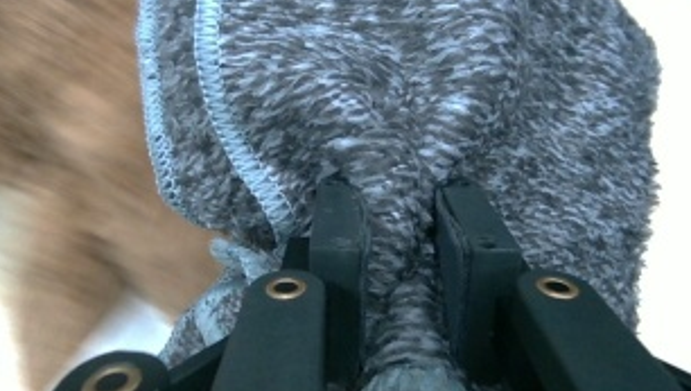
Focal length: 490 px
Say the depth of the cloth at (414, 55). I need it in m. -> About 0.106 m
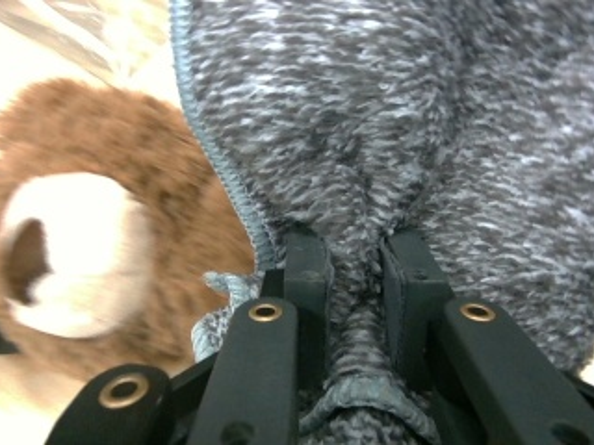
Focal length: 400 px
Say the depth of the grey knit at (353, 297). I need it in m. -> About 0.092 m
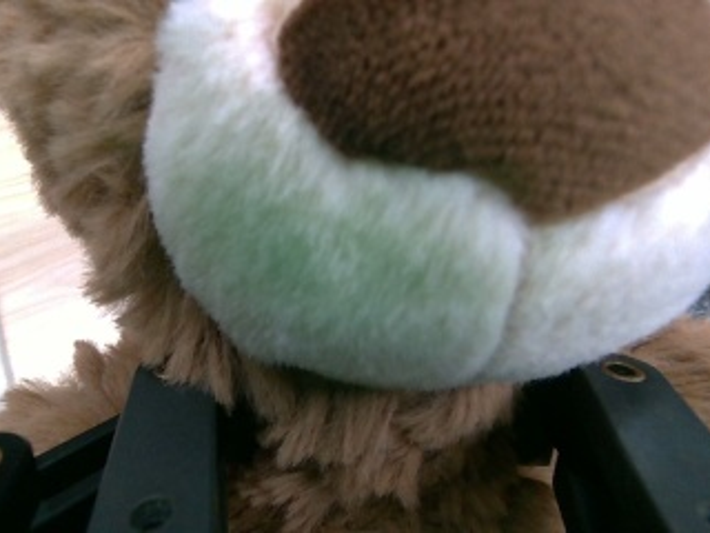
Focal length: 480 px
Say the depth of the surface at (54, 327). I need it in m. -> About 0.239 m
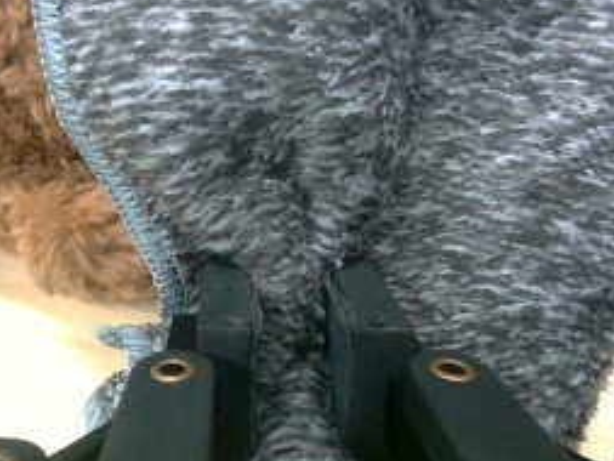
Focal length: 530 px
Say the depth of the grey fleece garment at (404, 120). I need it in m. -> About 0.096 m
